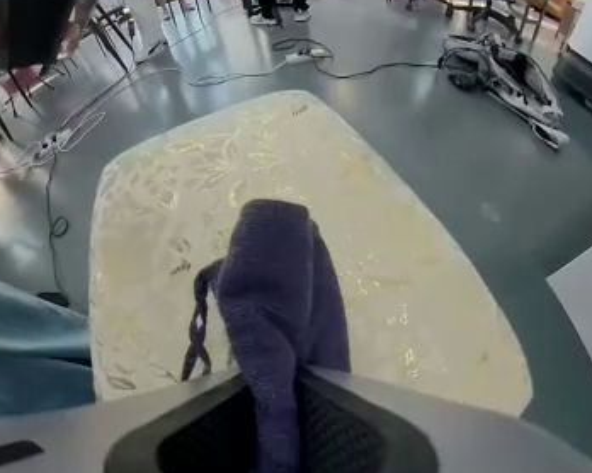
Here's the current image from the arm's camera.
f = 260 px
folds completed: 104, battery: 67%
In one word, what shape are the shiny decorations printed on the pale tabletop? Leaves
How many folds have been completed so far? 104 folds have been completed so far.
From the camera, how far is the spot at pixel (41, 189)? It's roughly 90.7 cm from the lens.
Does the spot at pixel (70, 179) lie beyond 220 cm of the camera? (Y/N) N.
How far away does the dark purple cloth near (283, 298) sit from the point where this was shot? Estimated at 9.3 cm.
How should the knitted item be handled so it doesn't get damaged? Grip it gently and lift it slowly so the knit doesn't snag or stretch.
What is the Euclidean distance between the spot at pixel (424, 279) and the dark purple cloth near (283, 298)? Estimated: 9.1 cm.
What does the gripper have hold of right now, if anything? It is holding a dark purple knitted item.
